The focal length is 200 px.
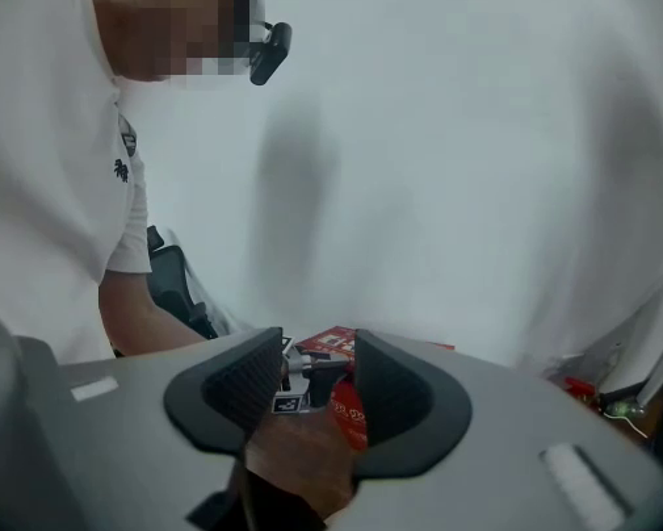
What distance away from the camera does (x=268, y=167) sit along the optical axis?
1.859 ft

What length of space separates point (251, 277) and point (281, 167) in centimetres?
43.9

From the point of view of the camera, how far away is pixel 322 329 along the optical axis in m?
0.702

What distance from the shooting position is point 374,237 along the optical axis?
1.710ft

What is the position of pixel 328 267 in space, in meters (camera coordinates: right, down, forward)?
(-0.008, 0.006, 0.607)

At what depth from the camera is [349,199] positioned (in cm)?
51.1

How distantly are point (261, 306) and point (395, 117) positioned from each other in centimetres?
79.6

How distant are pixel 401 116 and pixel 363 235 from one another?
325 millimetres

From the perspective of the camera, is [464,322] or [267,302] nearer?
[464,322]

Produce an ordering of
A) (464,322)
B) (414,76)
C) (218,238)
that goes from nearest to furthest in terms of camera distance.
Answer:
(414,76), (464,322), (218,238)

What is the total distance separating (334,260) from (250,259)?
34.5 centimetres

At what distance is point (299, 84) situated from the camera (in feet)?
1.432

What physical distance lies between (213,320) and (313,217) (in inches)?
33.95

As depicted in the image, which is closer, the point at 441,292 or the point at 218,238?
the point at 441,292

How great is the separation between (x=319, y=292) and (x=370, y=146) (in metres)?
0.462

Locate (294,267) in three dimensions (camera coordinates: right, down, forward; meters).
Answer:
(-0.123, 0.008, 0.656)

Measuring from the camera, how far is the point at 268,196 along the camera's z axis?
0.601 m

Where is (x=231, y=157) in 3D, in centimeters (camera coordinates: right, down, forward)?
(-36.4, -38.8, 60.5)

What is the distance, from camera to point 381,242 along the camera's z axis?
0.520 metres

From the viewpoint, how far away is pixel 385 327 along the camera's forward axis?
0.604 m

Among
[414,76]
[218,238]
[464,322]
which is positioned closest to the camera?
[414,76]

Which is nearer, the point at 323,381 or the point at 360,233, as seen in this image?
the point at 323,381

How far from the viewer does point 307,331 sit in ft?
2.410
